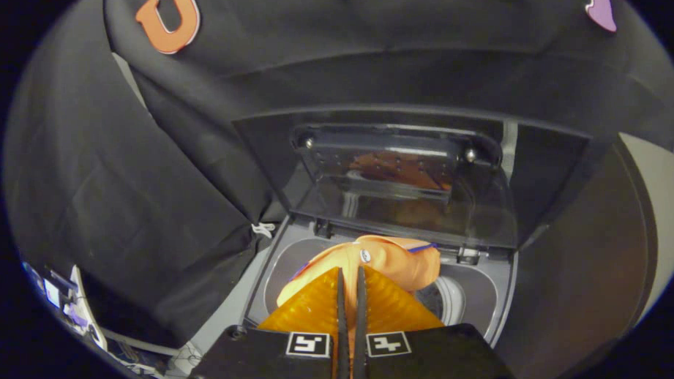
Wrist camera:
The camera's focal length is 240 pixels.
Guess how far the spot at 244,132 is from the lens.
9.9in.
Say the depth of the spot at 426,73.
16.3in.
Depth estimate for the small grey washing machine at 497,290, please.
8.8in.
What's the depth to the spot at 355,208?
11.7in.
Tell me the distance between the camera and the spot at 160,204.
31.3in.
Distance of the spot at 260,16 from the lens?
13.8in.
